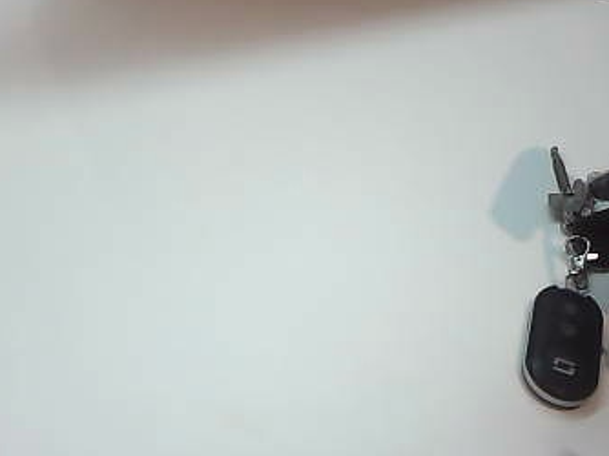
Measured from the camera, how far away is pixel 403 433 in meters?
0.373

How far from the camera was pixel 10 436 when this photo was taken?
0.349 metres

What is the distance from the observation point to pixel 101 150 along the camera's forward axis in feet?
1.524

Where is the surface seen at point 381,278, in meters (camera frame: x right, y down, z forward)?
(0.040, 0.026, 0.430)

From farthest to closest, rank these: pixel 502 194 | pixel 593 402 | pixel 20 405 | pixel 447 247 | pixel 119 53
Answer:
pixel 119 53
pixel 502 194
pixel 447 247
pixel 593 402
pixel 20 405

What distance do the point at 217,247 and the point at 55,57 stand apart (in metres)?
0.178

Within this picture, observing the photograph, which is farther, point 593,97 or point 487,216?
point 593,97

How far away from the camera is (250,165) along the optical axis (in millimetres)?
473

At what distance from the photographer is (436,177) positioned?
0.485 metres

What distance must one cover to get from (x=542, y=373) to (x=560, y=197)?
12.6cm

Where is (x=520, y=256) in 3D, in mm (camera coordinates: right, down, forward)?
(119, 16, 453)

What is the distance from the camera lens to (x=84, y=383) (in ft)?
1.211

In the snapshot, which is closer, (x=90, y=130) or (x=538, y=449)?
(x=538, y=449)

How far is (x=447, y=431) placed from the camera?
1.234 feet

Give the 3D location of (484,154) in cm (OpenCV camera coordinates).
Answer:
(11.0, -4.5, 50.5)

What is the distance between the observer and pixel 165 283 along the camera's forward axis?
41.0cm

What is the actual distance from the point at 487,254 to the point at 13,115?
27.8 centimetres

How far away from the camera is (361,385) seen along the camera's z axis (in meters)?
0.386

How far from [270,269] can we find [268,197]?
0.050 metres

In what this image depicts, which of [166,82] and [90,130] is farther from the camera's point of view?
[166,82]

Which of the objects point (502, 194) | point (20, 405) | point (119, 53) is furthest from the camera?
point (119, 53)

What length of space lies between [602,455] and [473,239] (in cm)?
13.1

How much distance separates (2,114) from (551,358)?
32.5 centimetres
